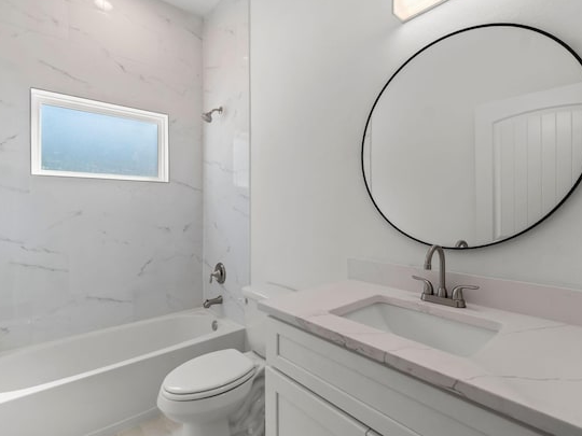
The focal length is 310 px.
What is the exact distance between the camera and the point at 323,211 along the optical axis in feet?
5.29

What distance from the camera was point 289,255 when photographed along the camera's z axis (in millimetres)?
1845

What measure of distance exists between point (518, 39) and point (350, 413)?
123 cm

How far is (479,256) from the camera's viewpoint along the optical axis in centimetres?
103

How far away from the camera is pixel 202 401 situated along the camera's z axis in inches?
53.2

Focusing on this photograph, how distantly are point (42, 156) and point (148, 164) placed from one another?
0.66 metres

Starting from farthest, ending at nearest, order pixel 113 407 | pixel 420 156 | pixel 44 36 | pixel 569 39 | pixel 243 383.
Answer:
pixel 44 36, pixel 113 407, pixel 243 383, pixel 420 156, pixel 569 39

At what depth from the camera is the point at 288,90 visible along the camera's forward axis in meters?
1.85

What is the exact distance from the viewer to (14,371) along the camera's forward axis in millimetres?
1992

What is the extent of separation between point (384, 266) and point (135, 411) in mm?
1669

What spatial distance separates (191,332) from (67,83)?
2.04 meters

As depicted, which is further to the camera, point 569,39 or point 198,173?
point 198,173

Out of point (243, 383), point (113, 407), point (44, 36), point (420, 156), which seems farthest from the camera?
point (44, 36)

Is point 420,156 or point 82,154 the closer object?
point 420,156

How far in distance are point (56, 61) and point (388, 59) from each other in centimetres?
222

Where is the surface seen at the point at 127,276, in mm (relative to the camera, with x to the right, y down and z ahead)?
(-1256, 452, 2469)

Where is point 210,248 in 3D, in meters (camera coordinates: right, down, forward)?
(-0.69, 0.27, 2.74)

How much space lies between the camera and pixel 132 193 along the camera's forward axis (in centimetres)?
249

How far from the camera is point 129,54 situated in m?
2.46

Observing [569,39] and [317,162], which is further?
[317,162]

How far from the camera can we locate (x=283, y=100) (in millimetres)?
1883

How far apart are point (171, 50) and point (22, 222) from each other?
1706 mm

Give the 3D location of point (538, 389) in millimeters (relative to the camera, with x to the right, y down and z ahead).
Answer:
(439, 304, 509)
